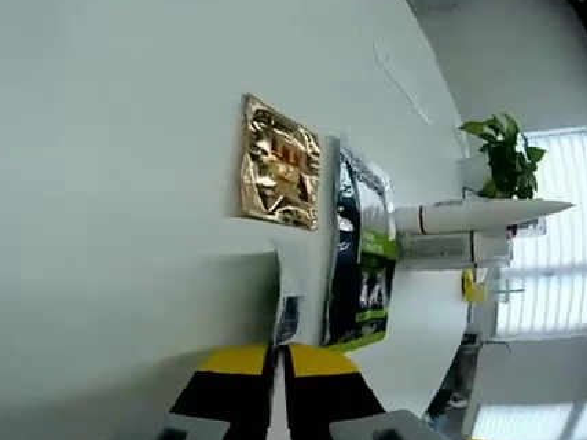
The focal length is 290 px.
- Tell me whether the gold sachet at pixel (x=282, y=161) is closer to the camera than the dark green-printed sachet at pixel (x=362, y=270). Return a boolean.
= True
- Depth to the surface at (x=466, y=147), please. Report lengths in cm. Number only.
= 122.0
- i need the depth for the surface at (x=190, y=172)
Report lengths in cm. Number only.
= 11.2
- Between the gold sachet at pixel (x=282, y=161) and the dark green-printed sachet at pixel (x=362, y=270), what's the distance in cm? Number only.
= 10.6
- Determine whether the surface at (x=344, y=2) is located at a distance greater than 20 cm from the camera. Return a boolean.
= True
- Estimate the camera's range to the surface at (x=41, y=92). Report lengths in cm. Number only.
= 6.3
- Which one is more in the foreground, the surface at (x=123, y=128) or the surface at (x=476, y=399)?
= surface at (x=123, y=128)
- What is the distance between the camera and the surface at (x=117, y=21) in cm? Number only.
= 8.2
